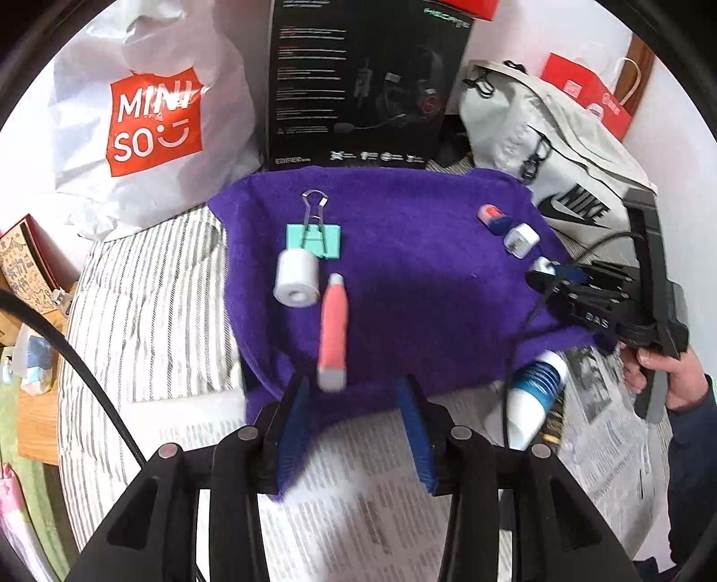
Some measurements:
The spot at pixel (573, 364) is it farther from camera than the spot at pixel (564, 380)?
yes
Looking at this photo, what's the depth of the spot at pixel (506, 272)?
The depth is 24.3 cm.
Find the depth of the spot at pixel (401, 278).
It's 21.8 cm away.
